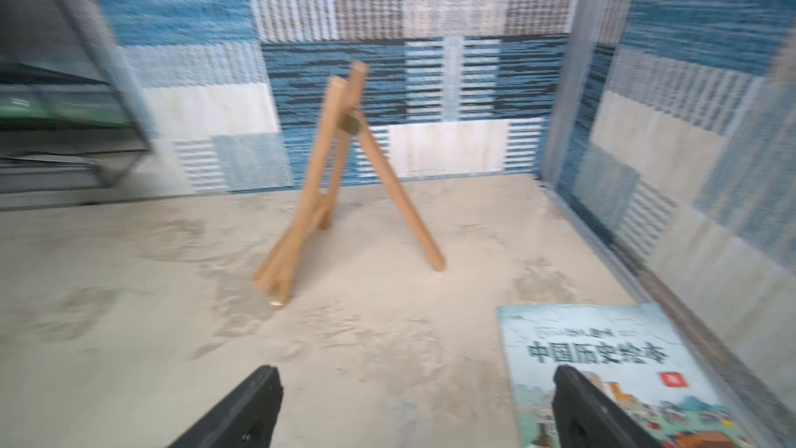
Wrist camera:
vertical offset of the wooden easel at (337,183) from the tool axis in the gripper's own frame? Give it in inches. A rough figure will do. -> 3 inches down
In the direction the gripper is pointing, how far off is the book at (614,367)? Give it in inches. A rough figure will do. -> 6 inches
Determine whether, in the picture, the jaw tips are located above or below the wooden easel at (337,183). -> below
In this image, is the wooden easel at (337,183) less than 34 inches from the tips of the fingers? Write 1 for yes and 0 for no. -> 1
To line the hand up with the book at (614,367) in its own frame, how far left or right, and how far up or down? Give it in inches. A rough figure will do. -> 8 inches to the right, 7 inches down
